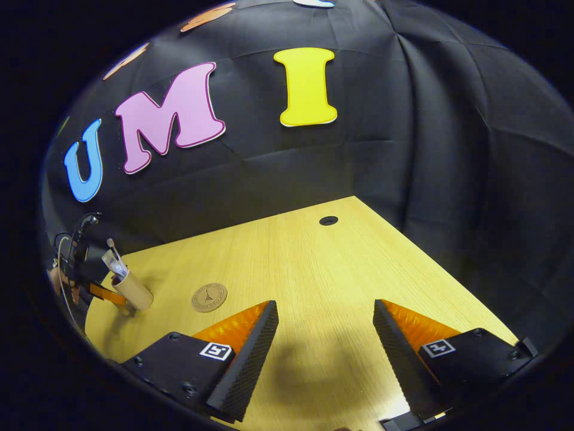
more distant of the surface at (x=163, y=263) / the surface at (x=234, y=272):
surface at (x=163, y=263)
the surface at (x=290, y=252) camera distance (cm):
42
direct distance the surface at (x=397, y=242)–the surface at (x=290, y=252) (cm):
24
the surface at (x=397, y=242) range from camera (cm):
36
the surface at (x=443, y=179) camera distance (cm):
40
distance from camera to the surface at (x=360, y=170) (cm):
58
